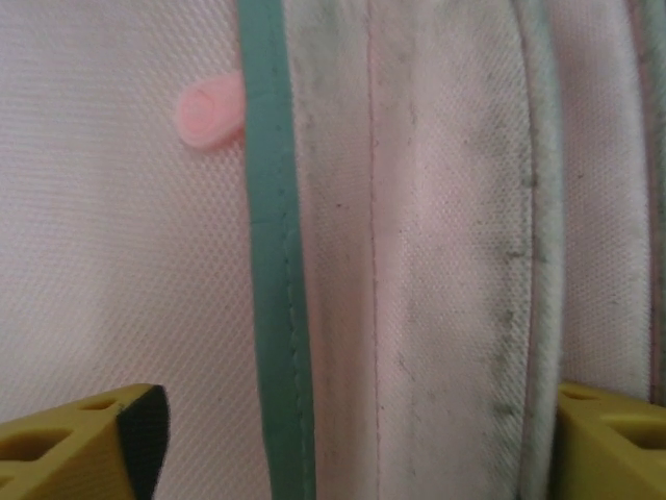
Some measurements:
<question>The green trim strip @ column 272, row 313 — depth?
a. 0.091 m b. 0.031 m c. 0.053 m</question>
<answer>a.</answer>
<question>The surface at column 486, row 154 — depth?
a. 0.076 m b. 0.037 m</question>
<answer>a.</answer>
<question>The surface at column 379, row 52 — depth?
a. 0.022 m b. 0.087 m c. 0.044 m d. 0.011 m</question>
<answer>b.</answer>
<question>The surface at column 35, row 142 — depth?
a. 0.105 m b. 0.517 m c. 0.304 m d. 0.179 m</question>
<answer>a.</answer>
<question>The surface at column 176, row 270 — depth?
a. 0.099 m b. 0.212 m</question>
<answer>a.</answer>
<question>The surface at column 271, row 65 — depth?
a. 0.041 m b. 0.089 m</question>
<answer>b.</answer>
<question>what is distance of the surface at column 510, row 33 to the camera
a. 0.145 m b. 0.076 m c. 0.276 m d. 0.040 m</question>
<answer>b.</answer>
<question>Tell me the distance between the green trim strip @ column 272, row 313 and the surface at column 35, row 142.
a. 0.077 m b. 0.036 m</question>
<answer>a.</answer>
